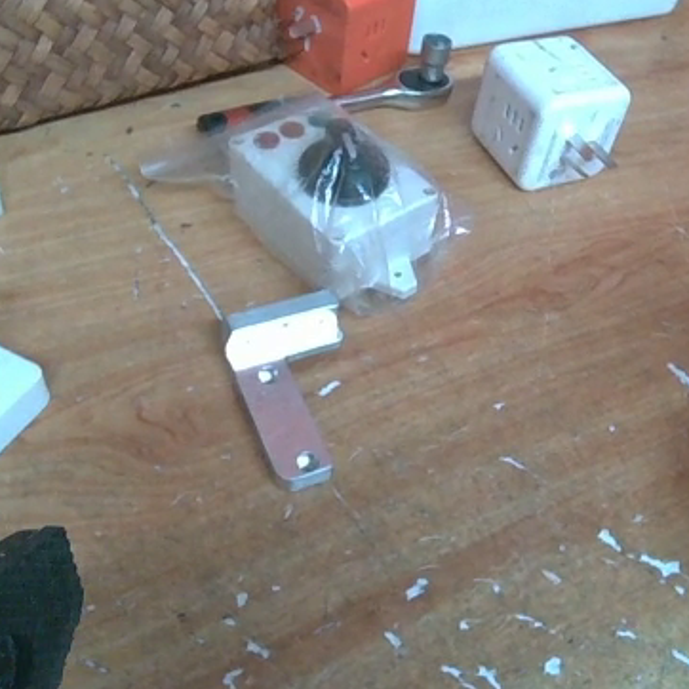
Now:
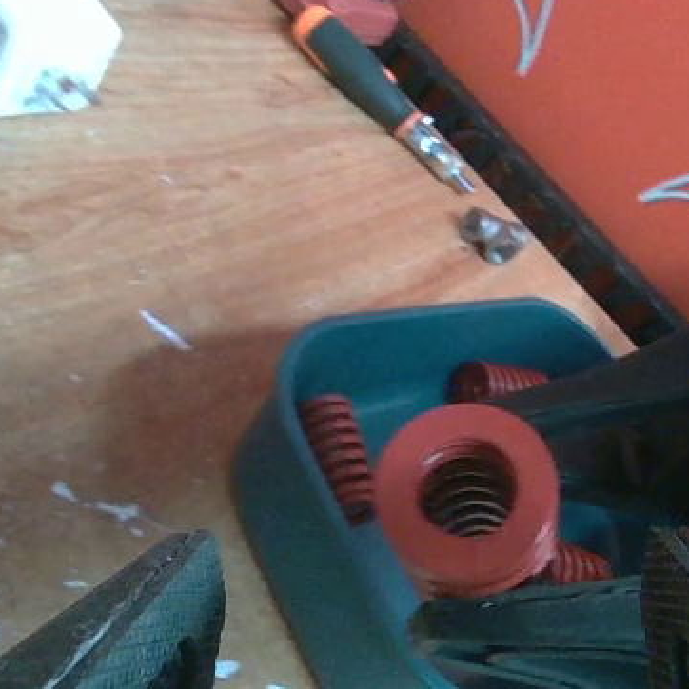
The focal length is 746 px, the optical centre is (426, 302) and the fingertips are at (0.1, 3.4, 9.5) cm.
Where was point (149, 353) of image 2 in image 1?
[678, 405]
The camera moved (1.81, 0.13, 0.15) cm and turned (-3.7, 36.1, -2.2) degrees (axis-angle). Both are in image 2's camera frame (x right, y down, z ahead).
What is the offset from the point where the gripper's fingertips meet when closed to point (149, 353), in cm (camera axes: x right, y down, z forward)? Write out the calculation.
In image 1: (678, 405)
Lens distortion: small, but there's too little parallax to triangulate reliably
Depth by eye ≈ 31.8 cm
Right of the camera = (x - centre x) × depth / focal length = (149 - 426) × 31.8 / 746 = -11.8 cm
Down from the camera = (y - centre y) × depth / focal length = (353 - 302) × 31.8 / 746 = 2.2 cm
Offset = (right, down, depth) - fingertips = (-11.8, 2.2, 31.8) - (0.1, 3.4, 9.5) = (-11.9, -1.2, 22.3) cm
Would closing now pinch that exact spot? no
